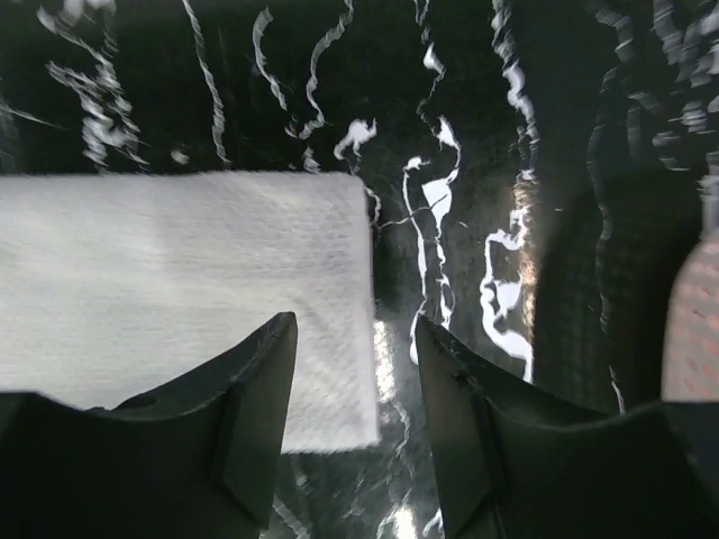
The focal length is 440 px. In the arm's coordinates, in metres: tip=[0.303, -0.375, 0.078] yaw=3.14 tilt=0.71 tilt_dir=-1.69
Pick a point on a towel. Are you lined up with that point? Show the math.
Towel: pixel (136, 277)
Where the gripper would land if it went straight down: (345, 298)
Gap right in the image ≈ -0.094 m
Gap up in the image ≈ 0.008 m
Image right, in the arm's axes = (cos(yaw), sin(yaw)) = (cos(3.14), sin(3.14)) = (-1.000, 0.002)
Image up, in the arm's axes = (-sin(yaw), cos(yaw)) = (-0.002, -1.000)
Move = gap right * image right + gap up * image up = -0.094 * (-1.000, 0.002) + 0.008 * (-0.002, -1.000) = (0.094, -0.008) m
Target = tip + move = (0.303, -0.375) + (0.094, -0.008) = (0.397, -0.383) m
Length of the move = sqrt(0.094^2 + (-0.008)^2) = 0.094 m
Lined up (within 0.02 m)? 0.094 >= 0.02, so no
